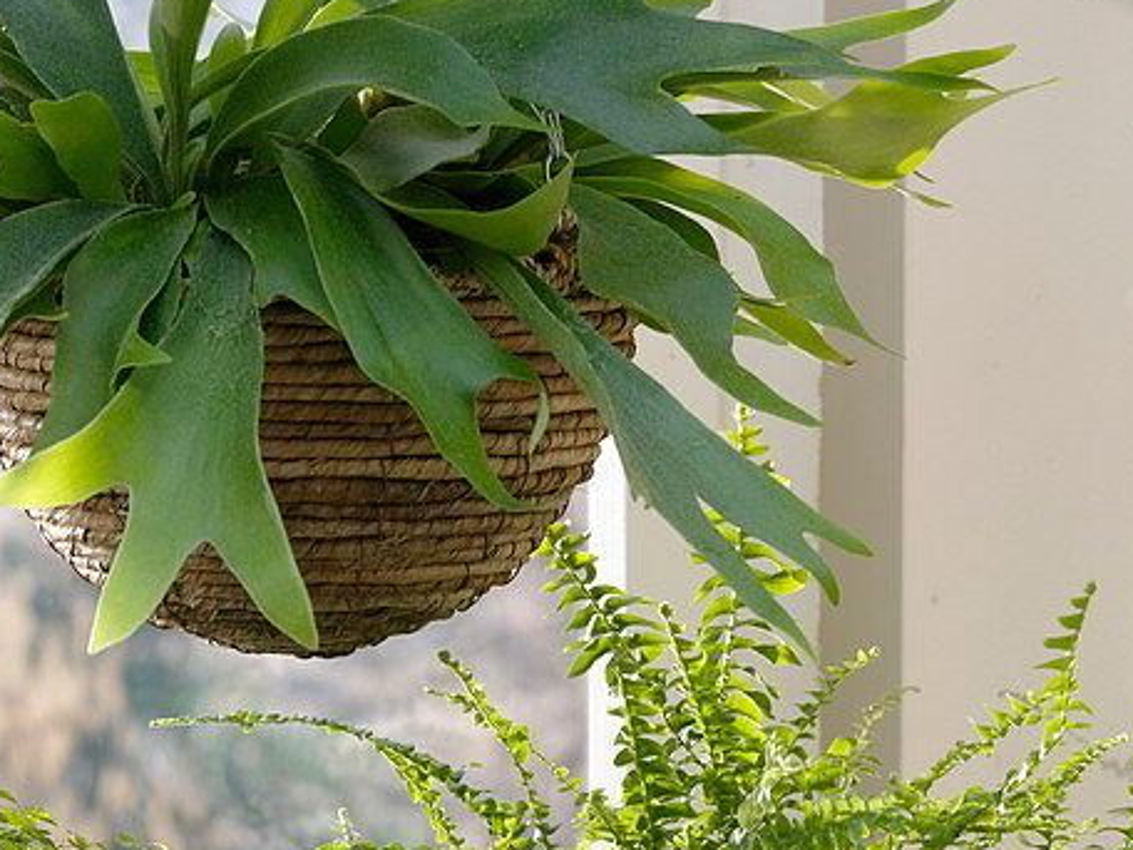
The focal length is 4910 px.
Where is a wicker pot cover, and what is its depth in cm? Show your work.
Location: (341, 478)
Opposite edges: (8, 466), (592, 466)
Span in the image = 592 - 8 = 584 px
Actual span ≈ 21.4 cm
Depth = focal length * actual span / span in the image = 4910 * 21.4 / 584 = 179.9 cm
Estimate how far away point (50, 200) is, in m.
1.772
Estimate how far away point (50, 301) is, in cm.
178.2
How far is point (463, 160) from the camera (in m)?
1.811
